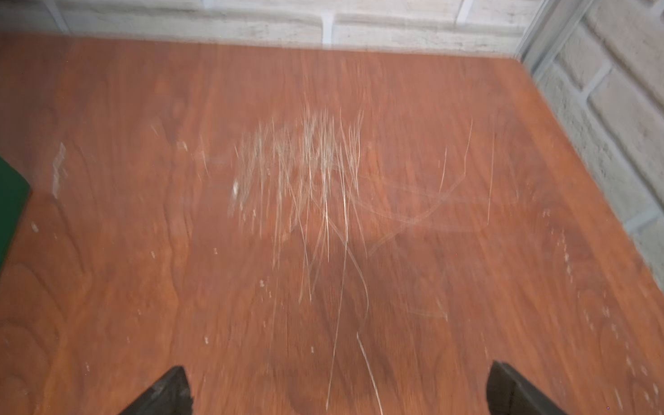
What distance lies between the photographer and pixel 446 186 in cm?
27.7

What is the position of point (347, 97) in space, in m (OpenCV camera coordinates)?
(0.017, -0.111, 0.330)

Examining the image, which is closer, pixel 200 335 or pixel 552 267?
pixel 200 335

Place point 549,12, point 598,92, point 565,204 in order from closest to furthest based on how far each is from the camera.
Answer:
point 565,204 → point 598,92 → point 549,12

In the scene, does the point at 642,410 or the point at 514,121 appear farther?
the point at 514,121

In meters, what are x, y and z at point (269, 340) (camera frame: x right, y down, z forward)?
(-0.040, 0.079, 0.195)

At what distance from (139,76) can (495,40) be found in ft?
1.418

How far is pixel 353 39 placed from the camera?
0.392 m

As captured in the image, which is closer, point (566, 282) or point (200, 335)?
point (200, 335)

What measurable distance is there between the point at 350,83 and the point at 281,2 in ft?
0.379

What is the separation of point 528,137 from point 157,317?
377 millimetres

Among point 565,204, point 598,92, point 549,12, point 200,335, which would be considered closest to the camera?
point 200,335

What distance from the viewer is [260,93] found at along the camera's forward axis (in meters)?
0.319

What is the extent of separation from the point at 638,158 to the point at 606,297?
0.509ft

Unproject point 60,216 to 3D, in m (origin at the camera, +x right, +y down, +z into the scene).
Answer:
(-0.196, 0.006, 0.227)

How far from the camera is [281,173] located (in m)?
0.265

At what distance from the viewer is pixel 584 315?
0.224 metres

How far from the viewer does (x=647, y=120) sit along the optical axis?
28.5 cm

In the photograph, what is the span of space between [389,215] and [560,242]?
152 millimetres

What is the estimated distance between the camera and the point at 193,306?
0.664ft

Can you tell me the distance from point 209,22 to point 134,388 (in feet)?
1.127

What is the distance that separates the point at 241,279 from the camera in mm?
214

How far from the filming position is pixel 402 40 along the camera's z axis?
15.66 inches
